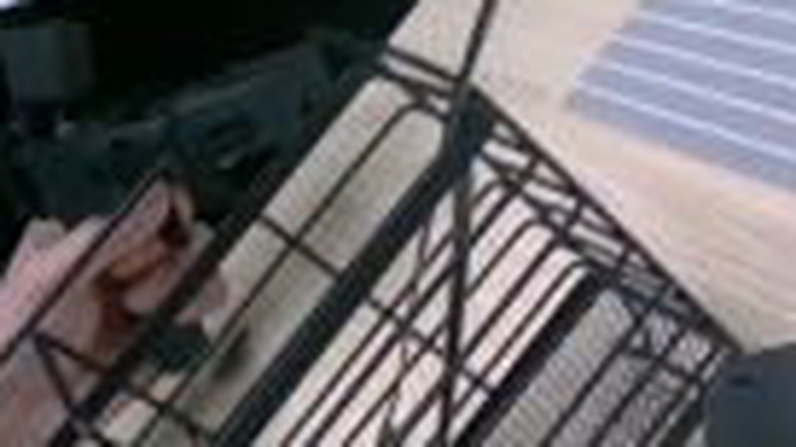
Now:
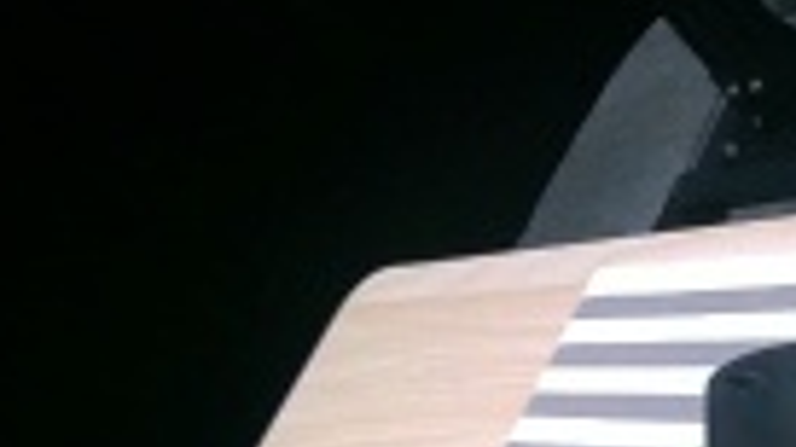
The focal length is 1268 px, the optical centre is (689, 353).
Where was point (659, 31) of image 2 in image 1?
out of view
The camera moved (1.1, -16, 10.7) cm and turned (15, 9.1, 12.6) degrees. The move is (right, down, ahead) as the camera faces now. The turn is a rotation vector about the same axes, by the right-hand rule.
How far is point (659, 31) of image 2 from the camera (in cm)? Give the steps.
In image 1: out of view, so can't triangulate
Depth ≈ 171.0 cm
